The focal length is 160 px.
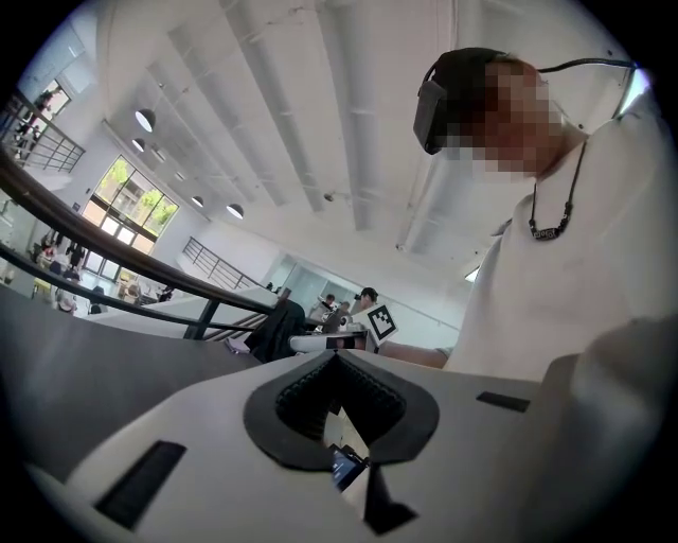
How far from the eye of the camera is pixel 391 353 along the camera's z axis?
0.30m

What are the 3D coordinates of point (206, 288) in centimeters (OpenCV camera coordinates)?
(-59.3, 8.0, 59.5)

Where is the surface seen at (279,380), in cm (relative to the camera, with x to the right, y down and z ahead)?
(-2.9, 5.3, 6.6)

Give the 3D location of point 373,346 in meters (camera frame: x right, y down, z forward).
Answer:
(0.062, 0.133, 0.265)

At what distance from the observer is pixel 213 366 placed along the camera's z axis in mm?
490

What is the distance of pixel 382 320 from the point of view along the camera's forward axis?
289 mm

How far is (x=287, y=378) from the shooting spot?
0.07 m

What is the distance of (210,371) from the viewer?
449mm

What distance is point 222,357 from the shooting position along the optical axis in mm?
591

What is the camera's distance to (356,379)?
81 mm

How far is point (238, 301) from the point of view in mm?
803

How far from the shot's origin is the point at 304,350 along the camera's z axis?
0.25m
